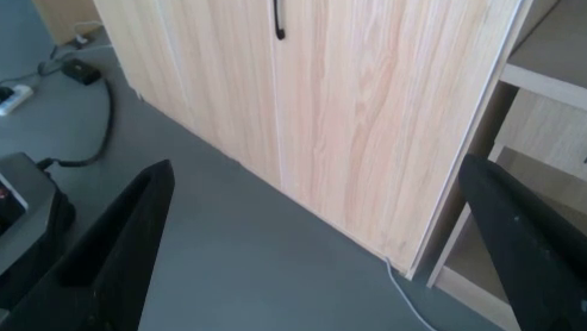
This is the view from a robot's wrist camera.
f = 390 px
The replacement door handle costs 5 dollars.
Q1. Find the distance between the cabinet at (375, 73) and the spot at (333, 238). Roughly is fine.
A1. 21 inches

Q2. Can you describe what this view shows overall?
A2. A tilted view shows pale wooden furniture with a dark handle standing on a grey floor, with open shelving to the right. Cables and a black adapter-like box lie on the floor at the left, and a thin pale cable runs near the bottom right. Two dark gripper fingers reach in from the sides.

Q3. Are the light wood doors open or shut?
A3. They look shut.

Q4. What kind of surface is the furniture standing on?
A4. It stands on a plain, dark grey floor.

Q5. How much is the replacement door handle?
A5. 5 dollars

